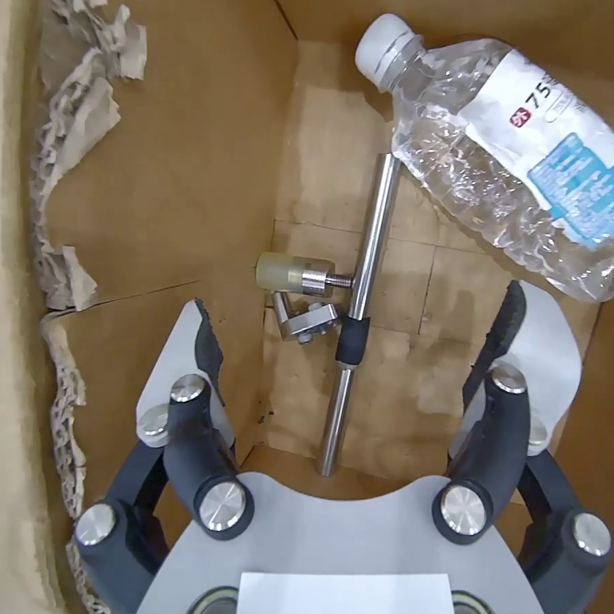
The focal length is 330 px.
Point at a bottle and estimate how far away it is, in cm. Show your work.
Position in the image: (501, 144)
Edges: (458, 220), (565, 87)
Size in the image = √((565 − 458)² + (220 − 87)²) = 171 px
Real size ≈ 7.9 cm
Depth = focal length × real size ÷ size in the image = 330 × 7.9 ÷ 171 = 15.2 cm
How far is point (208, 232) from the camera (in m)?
0.158
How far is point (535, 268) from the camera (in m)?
0.174
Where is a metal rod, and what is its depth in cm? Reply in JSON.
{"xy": [386, 176], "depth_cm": 19.7}
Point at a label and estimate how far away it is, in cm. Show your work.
Position in the image: (577, 168)
Edges: (522, 181), (593, 112)
Size in the image = √((593 − 522)² + (181 − 112)²) = 99 px
Real size ≈ 4.1 cm
Depth = focal length × real size ÷ size in the image = 330 × 4.1 ÷ 99 = 13.7 cm
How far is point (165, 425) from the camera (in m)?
0.081
